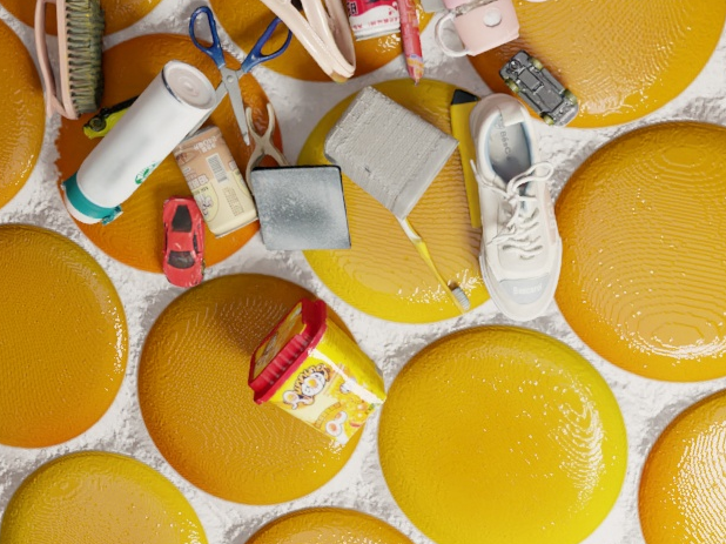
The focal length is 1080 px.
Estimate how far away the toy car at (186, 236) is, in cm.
122.5
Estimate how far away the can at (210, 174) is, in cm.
119.5
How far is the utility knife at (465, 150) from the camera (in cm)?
116.0
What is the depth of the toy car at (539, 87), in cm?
112.9
